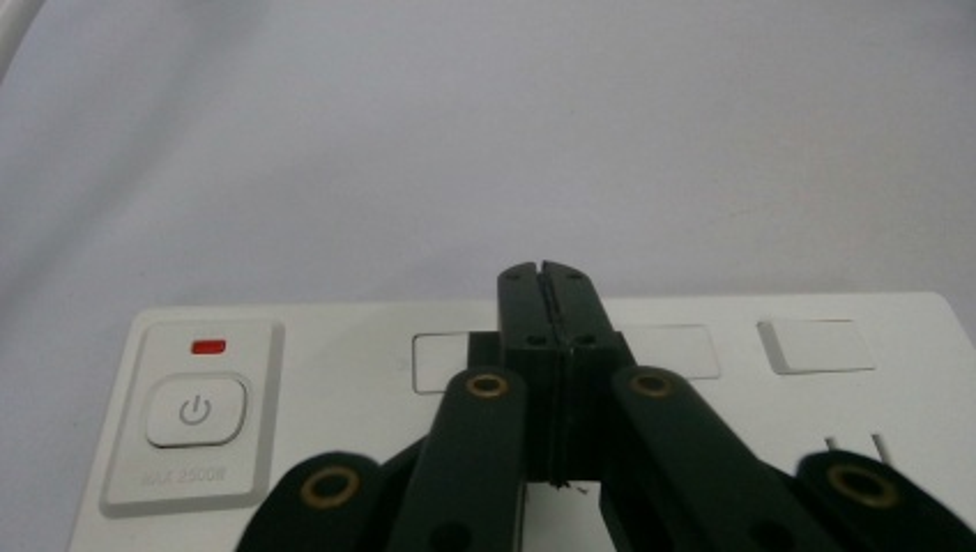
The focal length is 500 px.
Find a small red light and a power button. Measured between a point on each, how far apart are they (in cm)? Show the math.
Small red light: at (208, 346), depth ≈ 10.6 cm
Power button: at (199, 405), depth ≈ 10.0 cm
Difference across the image ≈ 1.1 cm
Depth difference = 10.6 - 10.0 = 0.6 cm
Distance = sqrt(difference across the image^2 + depth difference^2) = sqrt(1.1^2 + 0.6^2) = 1.3 cm
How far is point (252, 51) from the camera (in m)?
0.18
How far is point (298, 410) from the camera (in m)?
0.10
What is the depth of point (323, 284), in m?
0.14
